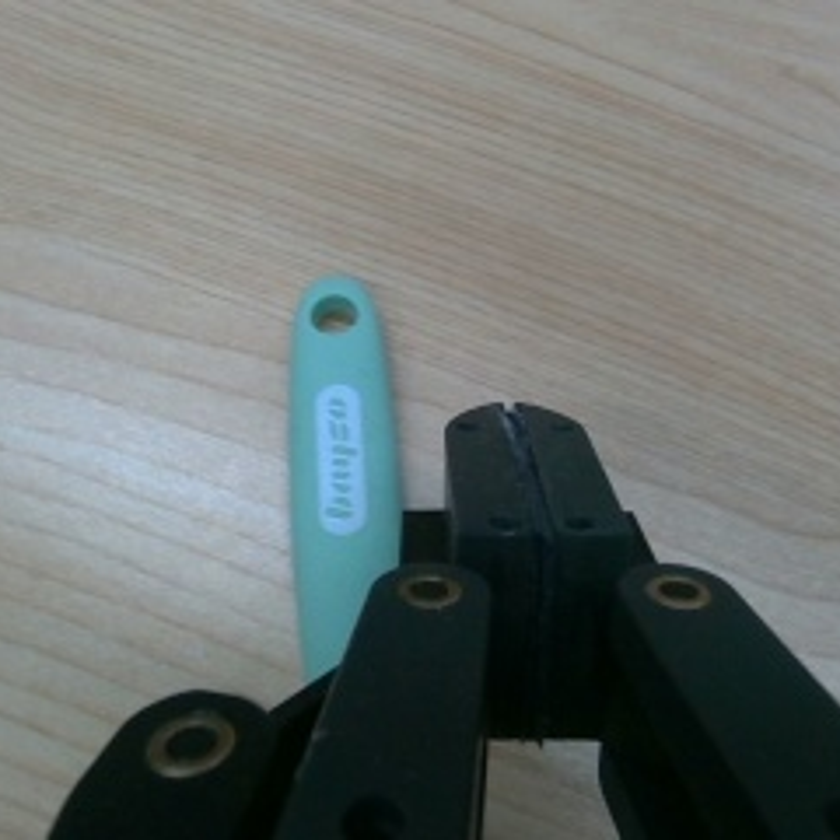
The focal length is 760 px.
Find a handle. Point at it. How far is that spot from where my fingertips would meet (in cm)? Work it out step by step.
Where the fingertips would meet: pixel (503, 464), depth ≈ 11.2 cm
Handle: pixel (341, 456), depth ≈ 11.9 cm
Ahead = object depth - fingertip depth = 11.9 - 11.2 = 0.7 cm
Right of the fingertips ≈ -2.5 cm
Down from the fingertips ≈ -0.1 cm
Total distance = √(ahead² + right² + down²) = √(0.7² + (-2.5)² + (-0.1)²) = 2.6 cm
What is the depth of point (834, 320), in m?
0.138
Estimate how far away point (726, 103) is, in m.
0.156
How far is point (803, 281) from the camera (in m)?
0.140
